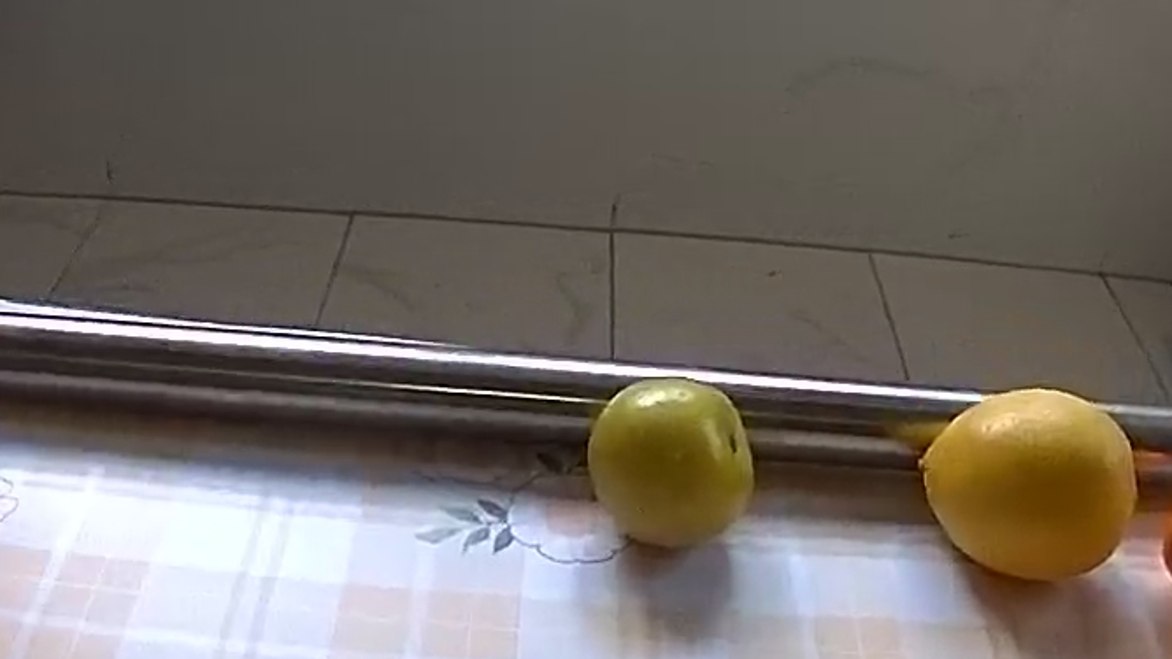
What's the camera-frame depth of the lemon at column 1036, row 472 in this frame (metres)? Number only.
0.359
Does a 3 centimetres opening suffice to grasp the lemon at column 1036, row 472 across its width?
No.
